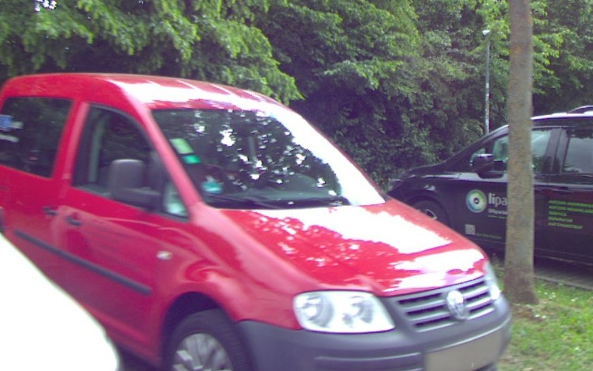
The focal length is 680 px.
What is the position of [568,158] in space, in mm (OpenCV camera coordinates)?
(2904, -288, 7582)

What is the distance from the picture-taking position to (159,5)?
31.4ft

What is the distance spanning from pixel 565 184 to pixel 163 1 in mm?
5764

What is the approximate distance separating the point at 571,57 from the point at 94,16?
1502 cm

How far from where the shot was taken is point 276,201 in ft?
11.8

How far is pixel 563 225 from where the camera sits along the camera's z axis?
754 centimetres

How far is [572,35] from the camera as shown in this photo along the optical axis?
19.9m

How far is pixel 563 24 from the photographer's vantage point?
1975 cm

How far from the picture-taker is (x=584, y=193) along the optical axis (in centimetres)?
733

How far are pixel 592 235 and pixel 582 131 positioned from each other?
108 cm

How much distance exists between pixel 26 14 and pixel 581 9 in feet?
54.2

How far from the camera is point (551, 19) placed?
20.4 meters

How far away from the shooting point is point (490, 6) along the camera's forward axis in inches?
691

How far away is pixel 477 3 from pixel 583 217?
14.3m

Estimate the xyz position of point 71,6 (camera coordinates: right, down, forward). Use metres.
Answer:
(-3.18, -2.43, 9.24)

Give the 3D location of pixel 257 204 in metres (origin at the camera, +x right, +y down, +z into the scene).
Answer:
(-0.20, 0.09, 3.40)

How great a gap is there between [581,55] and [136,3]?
14.5 meters

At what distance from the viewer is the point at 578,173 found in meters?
7.41
